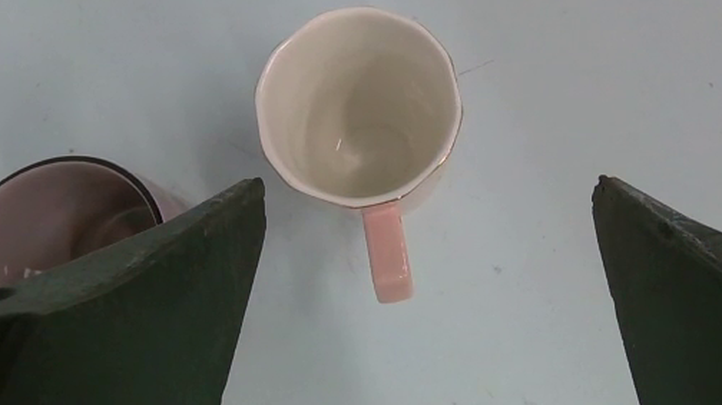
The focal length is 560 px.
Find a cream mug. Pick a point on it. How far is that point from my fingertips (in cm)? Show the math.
Where the fingertips would meet: at (429, 192), depth ≈ 14.9 cm
Cream mug: at (360, 110), depth ≈ 31.0 cm
Ahead = object depth - fingertip depth = 31.0 - 14.9 = 16.1 cm
Right of the fingertips ≈ -4.0 cm
Down from the fingertips ≈ -2.6 cm
Distance = sqrt(ahead^2 + right^2 + down^2) = sqrt(16.1^2 + (-4.0)^2 + (-2.6)^2) = 16.8 cm
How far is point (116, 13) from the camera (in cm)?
35.1
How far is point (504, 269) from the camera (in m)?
0.32
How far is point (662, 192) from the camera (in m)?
0.33
